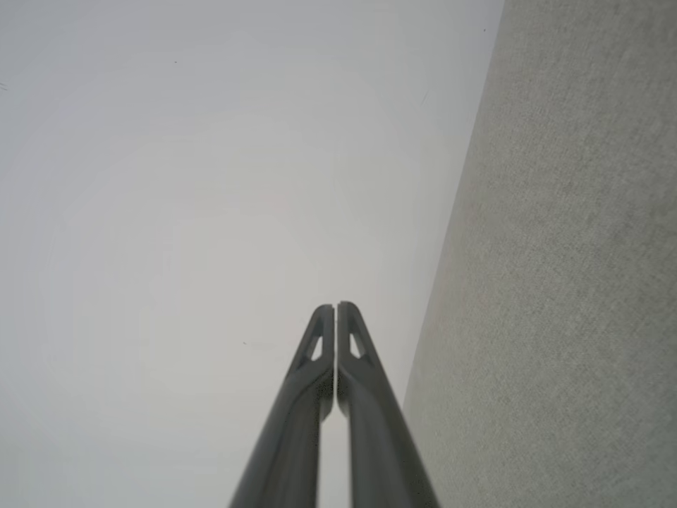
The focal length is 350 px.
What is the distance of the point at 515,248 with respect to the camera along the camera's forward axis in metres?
0.25

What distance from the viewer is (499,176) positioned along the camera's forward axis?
0.28m

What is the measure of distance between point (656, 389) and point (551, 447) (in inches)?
3.34

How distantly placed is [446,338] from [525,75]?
26.0 cm

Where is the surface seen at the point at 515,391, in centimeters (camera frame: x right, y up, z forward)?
(12.2, -9.4, 23.8)

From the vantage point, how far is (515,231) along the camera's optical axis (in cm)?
25.2

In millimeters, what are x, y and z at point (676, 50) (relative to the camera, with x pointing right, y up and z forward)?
(137, 82, 135)

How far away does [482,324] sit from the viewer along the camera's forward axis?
0.961ft

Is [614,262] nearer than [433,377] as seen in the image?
Yes

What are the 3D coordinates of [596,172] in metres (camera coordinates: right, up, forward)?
(0.132, 0.042, 0.177)

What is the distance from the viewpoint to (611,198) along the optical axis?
0.545 ft

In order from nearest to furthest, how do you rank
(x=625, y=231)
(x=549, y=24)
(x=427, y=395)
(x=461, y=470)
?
(x=625, y=231)
(x=549, y=24)
(x=461, y=470)
(x=427, y=395)

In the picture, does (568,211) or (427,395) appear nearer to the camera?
(568,211)

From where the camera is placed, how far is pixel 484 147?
321 mm

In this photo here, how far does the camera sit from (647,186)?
148 mm

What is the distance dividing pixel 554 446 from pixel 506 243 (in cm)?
13.5

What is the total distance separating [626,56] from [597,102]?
0.02 meters

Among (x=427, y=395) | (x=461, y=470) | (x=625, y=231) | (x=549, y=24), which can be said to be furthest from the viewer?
(x=427, y=395)

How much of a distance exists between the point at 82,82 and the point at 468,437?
1.883 ft

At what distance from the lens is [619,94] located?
0.16 metres

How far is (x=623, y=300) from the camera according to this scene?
6.19 inches

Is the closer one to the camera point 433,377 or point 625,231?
point 625,231

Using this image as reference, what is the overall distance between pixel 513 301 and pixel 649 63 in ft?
0.51
